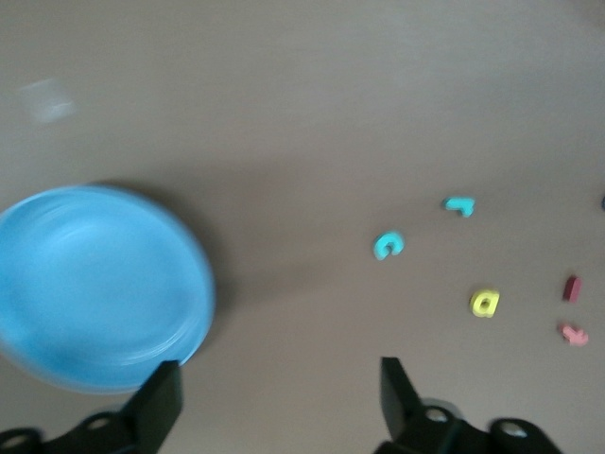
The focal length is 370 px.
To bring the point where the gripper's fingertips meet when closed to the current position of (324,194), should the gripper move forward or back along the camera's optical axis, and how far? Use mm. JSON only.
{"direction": "forward", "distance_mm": 169}

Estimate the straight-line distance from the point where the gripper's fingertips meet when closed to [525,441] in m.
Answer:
0.098

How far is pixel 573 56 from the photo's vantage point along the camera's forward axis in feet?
1.017

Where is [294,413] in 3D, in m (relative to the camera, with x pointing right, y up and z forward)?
(-0.012, -0.204, 0.407)

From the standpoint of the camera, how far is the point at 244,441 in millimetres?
415

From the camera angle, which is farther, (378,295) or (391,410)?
(378,295)

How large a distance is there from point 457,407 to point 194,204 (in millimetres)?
368

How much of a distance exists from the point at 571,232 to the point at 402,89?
0.737ft

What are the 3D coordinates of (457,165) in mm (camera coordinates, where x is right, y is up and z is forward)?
(138, 60, 333)

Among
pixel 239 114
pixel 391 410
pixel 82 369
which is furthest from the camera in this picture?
pixel 82 369

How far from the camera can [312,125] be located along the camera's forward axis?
31.4 cm

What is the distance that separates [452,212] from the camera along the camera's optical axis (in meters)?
0.347

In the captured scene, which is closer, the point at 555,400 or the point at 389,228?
the point at 389,228

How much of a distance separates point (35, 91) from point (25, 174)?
71 mm

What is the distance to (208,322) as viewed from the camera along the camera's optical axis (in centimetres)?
33.8

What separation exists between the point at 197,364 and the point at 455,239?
0.290 meters

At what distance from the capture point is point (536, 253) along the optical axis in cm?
36.5

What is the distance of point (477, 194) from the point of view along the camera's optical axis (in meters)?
0.343

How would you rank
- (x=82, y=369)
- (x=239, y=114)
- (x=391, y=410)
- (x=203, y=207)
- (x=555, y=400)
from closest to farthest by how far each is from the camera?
(x=391, y=410) < (x=239, y=114) < (x=203, y=207) < (x=82, y=369) < (x=555, y=400)

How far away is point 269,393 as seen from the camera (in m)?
0.397

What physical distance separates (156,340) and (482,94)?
1.241ft

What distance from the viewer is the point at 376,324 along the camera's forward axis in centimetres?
37.9

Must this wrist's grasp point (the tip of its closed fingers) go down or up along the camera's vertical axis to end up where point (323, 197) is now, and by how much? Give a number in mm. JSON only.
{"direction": "up", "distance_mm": 93}

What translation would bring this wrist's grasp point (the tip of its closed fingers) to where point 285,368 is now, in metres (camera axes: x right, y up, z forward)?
(-0.011, -0.083, 0.224)

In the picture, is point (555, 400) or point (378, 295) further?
point (555, 400)

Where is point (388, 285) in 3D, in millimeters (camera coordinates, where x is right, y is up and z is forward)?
(83, -54, 366)

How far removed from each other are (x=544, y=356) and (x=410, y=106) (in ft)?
1.039
